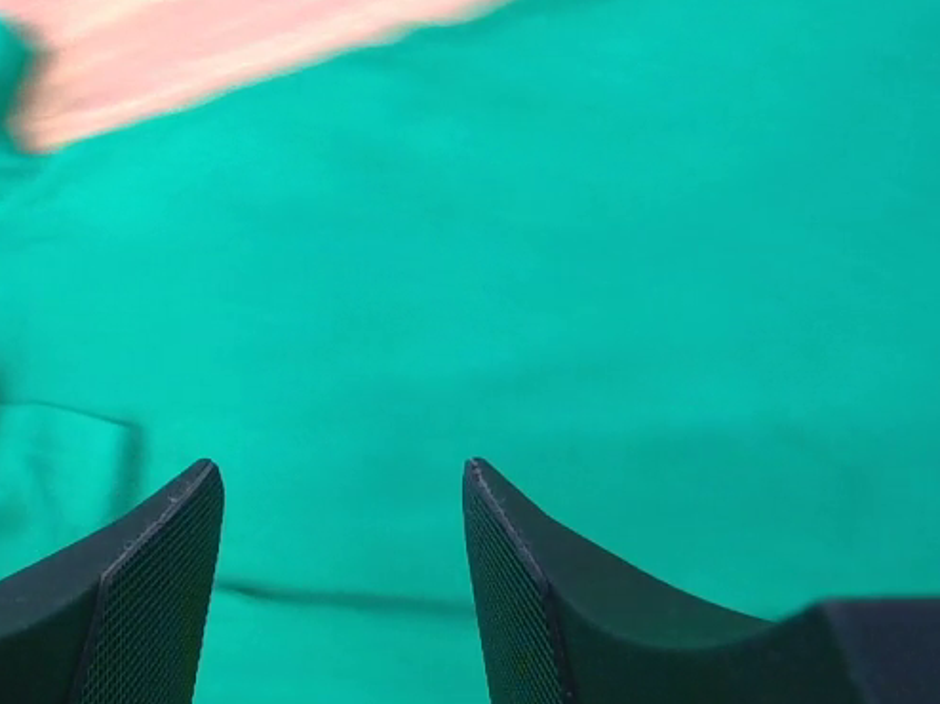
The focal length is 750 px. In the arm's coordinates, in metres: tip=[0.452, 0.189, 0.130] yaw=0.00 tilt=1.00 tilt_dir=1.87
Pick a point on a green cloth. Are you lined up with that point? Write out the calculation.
Green cloth: pixel (623, 236)
Where the gripper would land if lowered straight down: (489, 454)
Error right in the picture ≈ 0.045 m
Error up in the picture ≈ 0.068 m
Picture right, in the arm's axes = (cos(yaw), sin(yaw)) = (cos(0.00), sin(0.00)) = (1.000, 0.000)
Picture up, in the arm's axes = (-sin(yaw), cos(yaw)) = (0.000, 1.000)
Move = error right × picture right + error up × picture up = 0.045 × (1.000, 0.000) + 0.068 × (0.000, 1.000) = (0.045, 0.068) m
Target = tip + move = (0.452, 0.189) + (0.045, 0.068) = (0.497, 0.257) m
Length of the move = √(0.045² + 0.068²) = 0.082 m
Lined up (within 0.02 m)? 0.082 ≥ 0.02, so no
